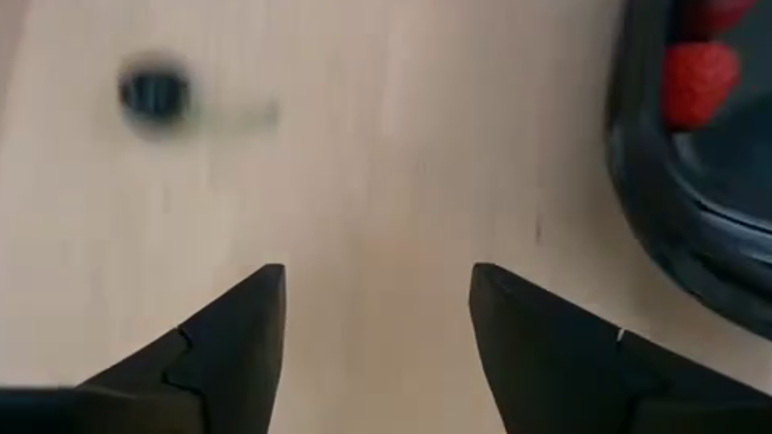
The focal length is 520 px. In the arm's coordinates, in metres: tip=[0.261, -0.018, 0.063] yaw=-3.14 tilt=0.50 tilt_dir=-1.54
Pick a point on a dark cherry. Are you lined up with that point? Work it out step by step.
Dark cherry: at (153, 94)
Where the gripper would land: (353, 286)
Error right in the image ≈ -0.067 m
Error up in the image ≈ 0.063 m
Image right, in the arm's axes = (cos(yaw), sin(yaw)) = (cos(-3.14), sin(-3.14)) = (-1.000, -0.002)
Image up, in the arm's axes = (-sin(yaw), cos(yaw)) = (0.002, -1.000)
Move = error right · image right + error up · image up = -0.067 · (-1.000, -0.002) + 0.063 · (0.002, -1.000) = (0.067, -0.063) m
New position = tip + move = (0.261, -0.018) + (0.067, -0.063) = (0.328, -0.081) m
Distance to move = √(0.067² + (-0.063)²) = 0.092 m
Lined up (within 0.02 m)? 0.092 ≥ 0.02, so no
